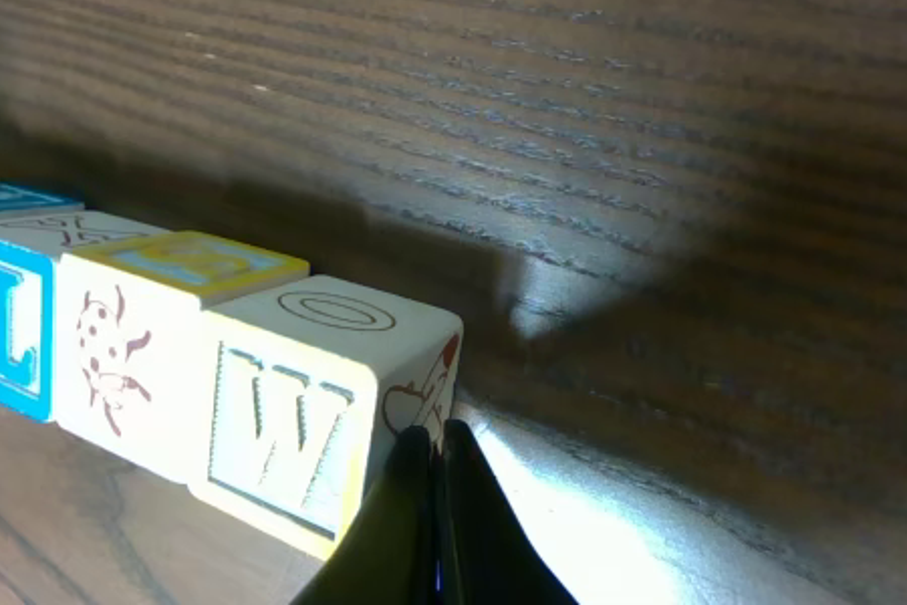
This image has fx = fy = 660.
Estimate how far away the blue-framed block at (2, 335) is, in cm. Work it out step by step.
True size ≈ 2.8 cm
Edges: (2, 240), (2, 402)
Size in the image = 402 − 240 = 162 px
Depth = focal length × true size ÷ size in the image = 660 × 2.8 ÷ 162 = 11.4 cm
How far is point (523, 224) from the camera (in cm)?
10.2
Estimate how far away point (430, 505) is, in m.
0.08
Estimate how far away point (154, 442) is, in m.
0.10
